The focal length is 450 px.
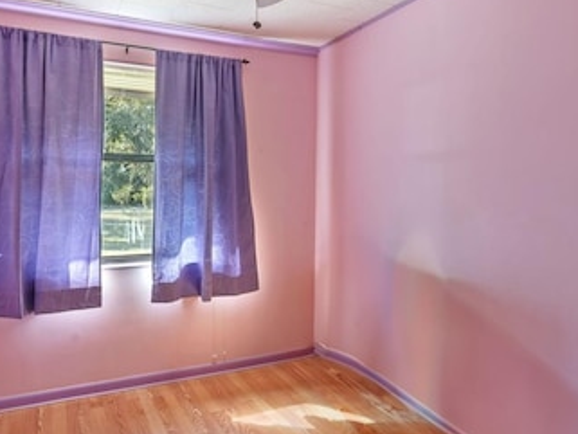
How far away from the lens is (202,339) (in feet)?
10.4

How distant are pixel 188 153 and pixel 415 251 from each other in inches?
62.2

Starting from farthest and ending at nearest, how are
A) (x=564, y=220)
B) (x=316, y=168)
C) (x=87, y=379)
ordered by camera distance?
(x=316, y=168), (x=87, y=379), (x=564, y=220)

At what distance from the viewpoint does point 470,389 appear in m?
2.30

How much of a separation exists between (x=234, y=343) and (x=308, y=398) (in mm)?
700

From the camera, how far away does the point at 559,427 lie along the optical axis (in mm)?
1860

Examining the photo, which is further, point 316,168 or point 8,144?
point 316,168

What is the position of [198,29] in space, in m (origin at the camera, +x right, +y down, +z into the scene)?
(-0.60, -1.26, 2.94)

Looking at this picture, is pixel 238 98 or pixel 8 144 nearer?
pixel 8 144

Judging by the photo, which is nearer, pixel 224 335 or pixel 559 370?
pixel 559 370

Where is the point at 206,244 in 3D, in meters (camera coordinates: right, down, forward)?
(-0.55, 0.17, 3.04)

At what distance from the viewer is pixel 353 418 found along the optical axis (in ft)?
8.64

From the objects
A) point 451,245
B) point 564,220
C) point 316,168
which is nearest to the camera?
point 564,220

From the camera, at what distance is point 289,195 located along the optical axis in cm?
342

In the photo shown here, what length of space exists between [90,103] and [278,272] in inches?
68.2

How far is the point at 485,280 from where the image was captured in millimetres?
2157

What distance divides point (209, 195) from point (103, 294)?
2.98 feet

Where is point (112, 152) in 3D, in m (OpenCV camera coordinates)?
(-1.15, -0.44, 2.93)

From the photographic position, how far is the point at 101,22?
2.73 m

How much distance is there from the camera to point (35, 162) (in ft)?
8.55

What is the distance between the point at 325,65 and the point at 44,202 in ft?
6.95

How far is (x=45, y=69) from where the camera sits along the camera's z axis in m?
2.58

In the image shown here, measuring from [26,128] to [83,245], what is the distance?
2.47 feet
